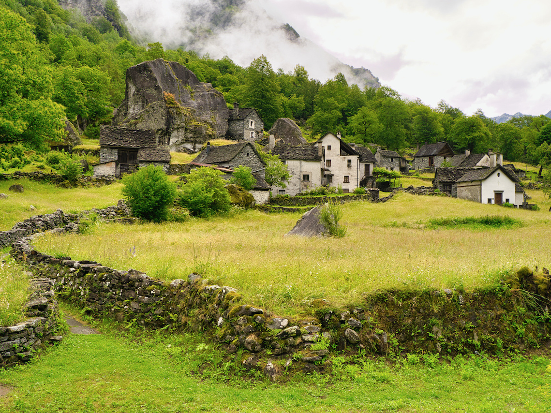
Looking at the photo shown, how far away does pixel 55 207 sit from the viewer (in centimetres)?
2484

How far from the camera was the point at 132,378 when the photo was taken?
6.92 m

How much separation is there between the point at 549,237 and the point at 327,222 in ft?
45.2

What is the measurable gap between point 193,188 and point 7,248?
677 inches

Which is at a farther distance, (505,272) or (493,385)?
(505,272)

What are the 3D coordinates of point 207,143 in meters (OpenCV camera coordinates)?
(-13.65, -12.64, 68.11)

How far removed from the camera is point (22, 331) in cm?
759

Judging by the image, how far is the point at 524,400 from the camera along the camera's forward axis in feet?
19.3

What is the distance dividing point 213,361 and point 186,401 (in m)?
1.26

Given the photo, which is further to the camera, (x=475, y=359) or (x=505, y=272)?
(x=505, y=272)

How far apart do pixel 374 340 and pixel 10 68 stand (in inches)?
1396

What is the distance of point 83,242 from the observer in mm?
15976

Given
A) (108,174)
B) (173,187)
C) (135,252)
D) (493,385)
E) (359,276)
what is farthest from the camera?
(108,174)

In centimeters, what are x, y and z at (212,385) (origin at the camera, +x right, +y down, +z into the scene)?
(-122, 348, 661)

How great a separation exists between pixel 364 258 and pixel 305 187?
42672mm

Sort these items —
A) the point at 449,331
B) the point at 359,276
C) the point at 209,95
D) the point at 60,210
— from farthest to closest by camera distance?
the point at 209,95, the point at 60,210, the point at 359,276, the point at 449,331

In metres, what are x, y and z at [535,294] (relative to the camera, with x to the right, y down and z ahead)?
(6.80, 2.31, 8.91)

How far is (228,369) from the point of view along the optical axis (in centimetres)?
703

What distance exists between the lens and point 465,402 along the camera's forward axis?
5.96m

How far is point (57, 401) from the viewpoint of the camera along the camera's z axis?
6013mm

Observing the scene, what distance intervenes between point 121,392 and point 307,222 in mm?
17117

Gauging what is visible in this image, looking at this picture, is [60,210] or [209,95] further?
[209,95]

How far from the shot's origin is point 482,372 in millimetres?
7075
